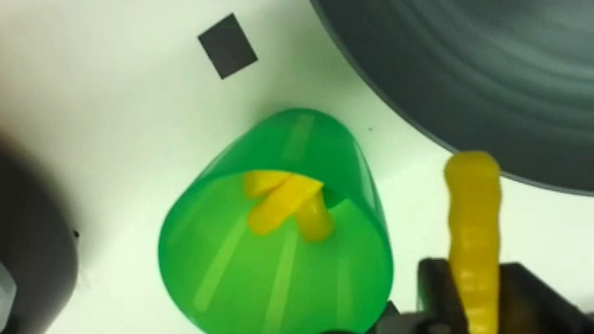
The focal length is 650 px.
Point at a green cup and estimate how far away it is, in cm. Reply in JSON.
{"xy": [274, 288], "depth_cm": 25.7}
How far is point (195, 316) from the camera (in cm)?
22.9
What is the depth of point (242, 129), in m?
0.275
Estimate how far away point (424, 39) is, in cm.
24.3
